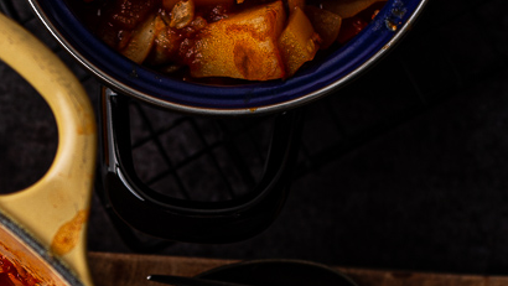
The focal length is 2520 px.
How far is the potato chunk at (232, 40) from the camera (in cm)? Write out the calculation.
Endpoints: (189, 64), (284, 64)
Physical size ≈ 2.7 cm
Size in pixels = 284 - 189 = 95 px
Depth = focal length × physical size / size in pixels = 2520 × 2.7 / 95 = 71.6 cm
